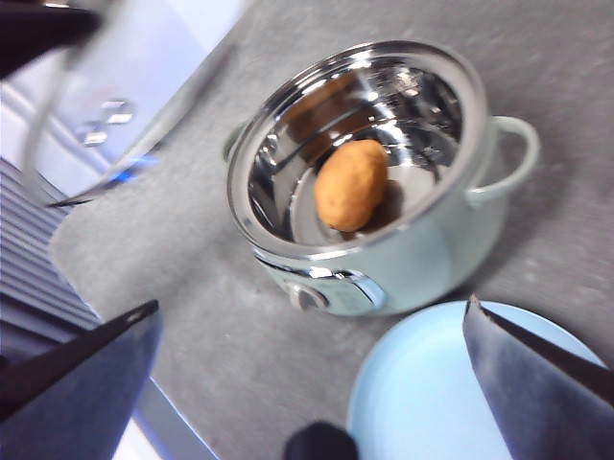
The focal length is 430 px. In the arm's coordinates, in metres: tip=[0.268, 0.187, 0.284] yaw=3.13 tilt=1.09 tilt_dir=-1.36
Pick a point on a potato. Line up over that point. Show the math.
Potato: pixel (350, 185)
Going straight down, the gripper lands: below the picture
Gap right in the picture: about -0.030 m
Gap up in the picture: about 0.209 m
Picture right, in the arm's axes = (cos(yaw), sin(yaw)) = (cos(3.13), sin(3.13)) = (-1.000, 0.012)
Picture up, in the arm's axes = (-sin(yaw), cos(yaw)) = (-0.012, -1.000)
Move = gap right * picture right + gap up * picture up = -0.030 * (-1.000, 0.012) + 0.209 * (-0.012, -1.000) = (0.027, -0.209) m
New position = tip + move = (0.268, 0.187) + (0.027, -0.209) = (0.295, -0.022) m
Length of the move = sqrt(0.027^2 + (-0.209)^2) = 0.211 m
Lined up already (within 0.02 m)? 0.211 >= 0.02, so no
